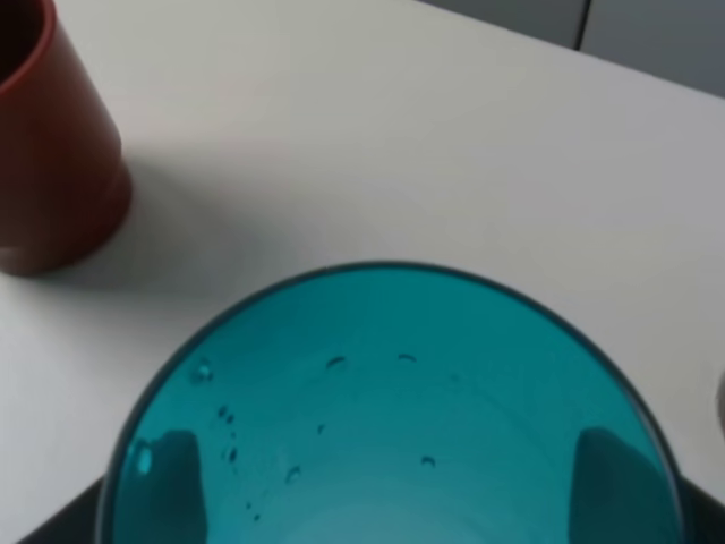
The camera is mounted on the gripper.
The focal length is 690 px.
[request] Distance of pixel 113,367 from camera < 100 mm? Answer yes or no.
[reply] No
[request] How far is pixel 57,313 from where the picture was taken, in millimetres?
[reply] About 245 mm.
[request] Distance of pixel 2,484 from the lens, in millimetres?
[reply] Maybe 214 mm.
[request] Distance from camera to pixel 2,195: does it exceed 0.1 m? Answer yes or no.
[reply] Yes
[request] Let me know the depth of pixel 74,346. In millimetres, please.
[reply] That's 239 mm.
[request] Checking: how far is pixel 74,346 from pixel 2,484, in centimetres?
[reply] The distance is about 4.8 cm.
